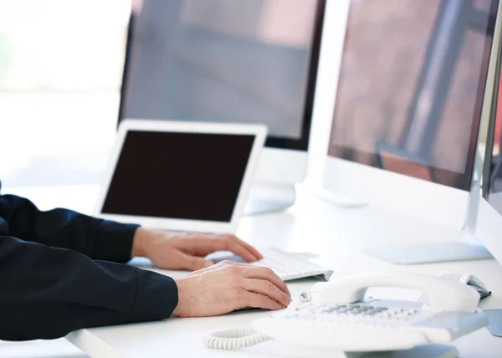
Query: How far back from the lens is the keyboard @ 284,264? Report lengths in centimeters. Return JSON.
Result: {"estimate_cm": 142.7}
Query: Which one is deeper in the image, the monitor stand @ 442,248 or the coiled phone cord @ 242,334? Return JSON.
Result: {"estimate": "monitor stand"}
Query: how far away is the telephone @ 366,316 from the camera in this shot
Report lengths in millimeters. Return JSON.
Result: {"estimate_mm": 1099}
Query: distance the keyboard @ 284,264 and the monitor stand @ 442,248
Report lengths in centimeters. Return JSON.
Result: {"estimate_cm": 26.0}
